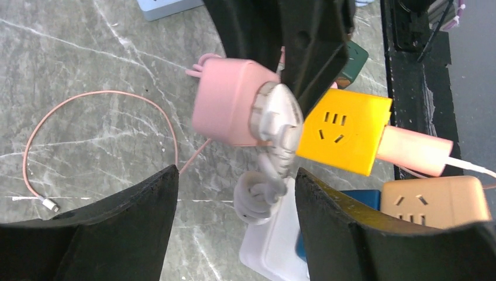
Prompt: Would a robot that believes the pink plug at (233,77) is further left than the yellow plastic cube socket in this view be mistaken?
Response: No.

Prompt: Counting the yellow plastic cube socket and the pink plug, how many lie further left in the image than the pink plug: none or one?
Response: None.

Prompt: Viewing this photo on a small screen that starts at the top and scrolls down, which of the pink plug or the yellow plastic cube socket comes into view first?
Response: The pink plug.

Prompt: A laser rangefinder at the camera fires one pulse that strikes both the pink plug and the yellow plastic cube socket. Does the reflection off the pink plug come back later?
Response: No.

